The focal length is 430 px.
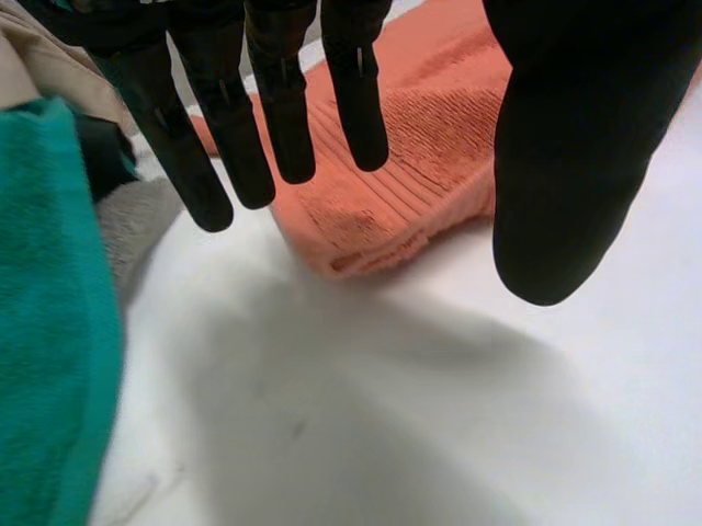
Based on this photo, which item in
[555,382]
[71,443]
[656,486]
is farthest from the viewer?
[71,443]

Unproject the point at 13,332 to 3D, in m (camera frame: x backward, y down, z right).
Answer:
(-0.176, 0.027, -0.140)

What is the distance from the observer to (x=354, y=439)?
0.124m

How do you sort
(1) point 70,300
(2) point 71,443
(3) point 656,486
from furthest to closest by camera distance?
(1) point 70,300 → (2) point 71,443 → (3) point 656,486

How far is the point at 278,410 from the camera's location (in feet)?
0.457

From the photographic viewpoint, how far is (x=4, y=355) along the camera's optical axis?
17.1 cm

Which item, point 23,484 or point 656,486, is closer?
point 656,486

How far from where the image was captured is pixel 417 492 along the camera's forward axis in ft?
0.357

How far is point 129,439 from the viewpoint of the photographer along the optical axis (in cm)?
14.9

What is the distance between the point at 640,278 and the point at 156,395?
0.570ft

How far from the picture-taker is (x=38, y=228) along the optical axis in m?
0.191

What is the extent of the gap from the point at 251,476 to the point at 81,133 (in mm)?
227

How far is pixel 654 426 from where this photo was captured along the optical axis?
0.107m

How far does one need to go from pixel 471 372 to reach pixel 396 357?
2.4 centimetres

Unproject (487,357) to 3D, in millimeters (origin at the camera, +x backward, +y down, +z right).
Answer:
(-130, 28, 41)

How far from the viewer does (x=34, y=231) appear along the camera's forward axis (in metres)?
0.190

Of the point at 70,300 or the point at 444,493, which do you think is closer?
the point at 444,493

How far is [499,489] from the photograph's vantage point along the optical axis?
104mm

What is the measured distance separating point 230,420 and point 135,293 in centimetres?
11.5

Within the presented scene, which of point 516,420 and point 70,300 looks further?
point 70,300

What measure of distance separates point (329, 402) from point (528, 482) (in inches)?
2.36

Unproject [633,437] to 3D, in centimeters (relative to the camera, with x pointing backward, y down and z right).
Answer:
(-10.6, 4.3, 7.0)

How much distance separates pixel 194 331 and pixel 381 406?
0.094 metres
